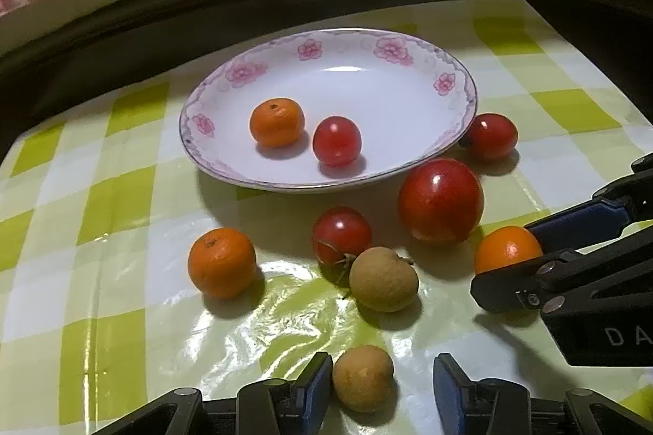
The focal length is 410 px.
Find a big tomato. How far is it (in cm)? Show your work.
Position in the image: (440, 200)
Edge pixels: (397, 201), (484, 201)
Size in the image = 484 - 397 = 87 px
Physical size ≈ 4.0 cm
Depth = focal length * physical size / size in the image = 410 * 4.0 / 87 = 18.9 cm
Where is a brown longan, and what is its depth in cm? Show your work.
Position in the image: (363, 379)
Edge pixels: (363, 345), (363, 415)
Size in the image = 415 - 345 = 70 px
Physical size ≈ 2.7 cm
Depth = focal length * physical size / size in the image = 410 * 2.7 / 70 = 15.8 cm
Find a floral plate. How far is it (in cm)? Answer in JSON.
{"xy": [444, 66], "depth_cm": 24.6}
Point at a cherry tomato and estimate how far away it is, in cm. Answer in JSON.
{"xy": [336, 141], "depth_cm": 20.5}
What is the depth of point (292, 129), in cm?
22.0
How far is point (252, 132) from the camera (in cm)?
22.1
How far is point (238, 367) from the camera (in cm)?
16.5
